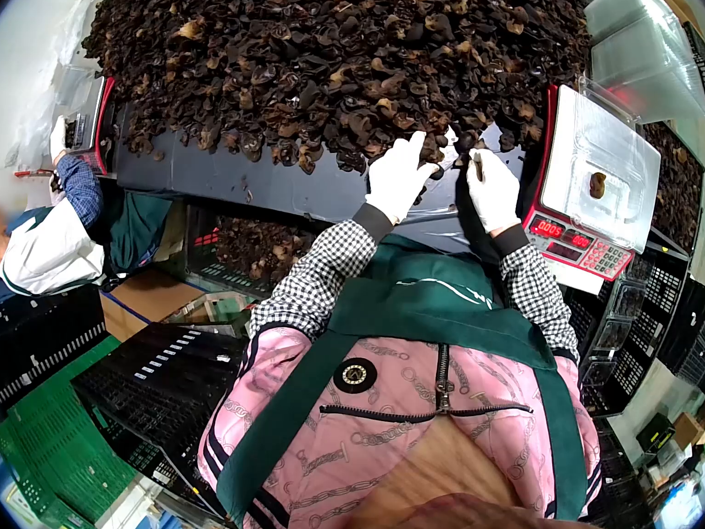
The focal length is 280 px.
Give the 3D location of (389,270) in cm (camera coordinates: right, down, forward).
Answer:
(5.6, 0.9, 43.2)

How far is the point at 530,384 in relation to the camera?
196 mm

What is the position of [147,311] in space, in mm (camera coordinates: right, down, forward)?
(-1434, 336, 1570)

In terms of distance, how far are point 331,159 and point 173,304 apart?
1.780 metres

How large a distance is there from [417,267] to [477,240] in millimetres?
164

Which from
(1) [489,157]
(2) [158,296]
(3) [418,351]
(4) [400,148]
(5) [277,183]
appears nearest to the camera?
(3) [418,351]

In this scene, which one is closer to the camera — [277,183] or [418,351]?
[418,351]

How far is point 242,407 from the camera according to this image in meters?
0.185

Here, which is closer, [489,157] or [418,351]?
[418,351]

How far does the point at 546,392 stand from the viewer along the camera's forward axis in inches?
7.33

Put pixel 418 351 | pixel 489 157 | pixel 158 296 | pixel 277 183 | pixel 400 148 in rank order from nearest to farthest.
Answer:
pixel 418 351 < pixel 489 157 < pixel 400 148 < pixel 277 183 < pixel 158 296

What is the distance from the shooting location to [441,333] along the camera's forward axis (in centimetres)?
23.5

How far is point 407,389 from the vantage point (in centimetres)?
18.9

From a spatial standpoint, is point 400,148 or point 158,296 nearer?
point 400,148

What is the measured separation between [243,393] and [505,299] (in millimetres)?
414

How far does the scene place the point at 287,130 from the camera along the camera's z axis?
1.488ft

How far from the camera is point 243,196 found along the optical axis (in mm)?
552

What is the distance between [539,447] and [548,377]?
0.074m

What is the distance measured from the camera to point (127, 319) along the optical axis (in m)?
1.115

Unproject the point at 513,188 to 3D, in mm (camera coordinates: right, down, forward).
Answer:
(253, -119, 379)

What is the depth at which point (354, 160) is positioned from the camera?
471mm

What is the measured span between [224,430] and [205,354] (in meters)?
0.754

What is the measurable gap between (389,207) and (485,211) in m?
0.149
